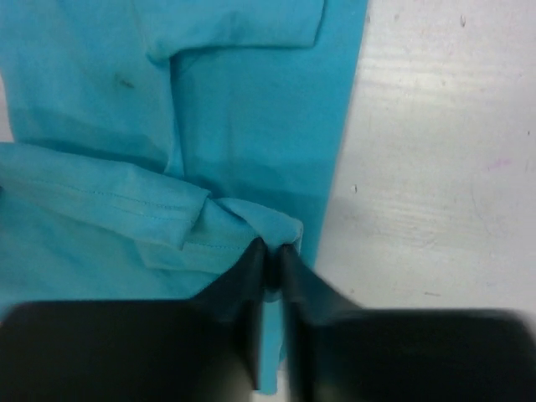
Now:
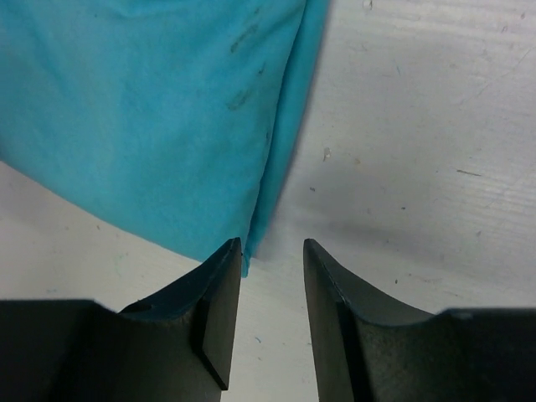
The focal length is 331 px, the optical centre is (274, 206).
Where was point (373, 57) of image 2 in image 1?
[360, 225]
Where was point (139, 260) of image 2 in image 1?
hidden
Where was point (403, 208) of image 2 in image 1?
hidden
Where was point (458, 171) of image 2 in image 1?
[424, 296]
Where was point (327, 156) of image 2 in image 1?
hidden
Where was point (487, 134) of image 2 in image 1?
[441, 272]
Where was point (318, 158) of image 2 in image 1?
hidden
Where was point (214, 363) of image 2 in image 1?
on the gripper
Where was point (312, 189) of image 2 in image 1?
hidden
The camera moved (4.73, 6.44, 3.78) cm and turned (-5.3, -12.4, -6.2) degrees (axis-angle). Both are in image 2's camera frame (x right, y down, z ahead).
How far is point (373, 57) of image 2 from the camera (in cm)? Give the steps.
Match in image 1: (360, 225)
Lens distortion: small
Without the rotation = (360, 225) rotated by (5.3, 12.4, 6.2) degrees = (441, 209)
Parallax in y = 209 - 57 = 152 px
Pixels from centre = 209 - 206 = 3 px
Depth = (focal length * move down - pixels from centre * move ahead) / parallax = (331 * 6.44 - 3 * 3.78) / 152 = (2131.64 - 11.34) / 152 = 2120.3 / 152 = 13.9 cm
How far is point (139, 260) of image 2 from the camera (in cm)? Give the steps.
Match in image 1: hidden, so can't triangulate
Depth: about 24.4 cm
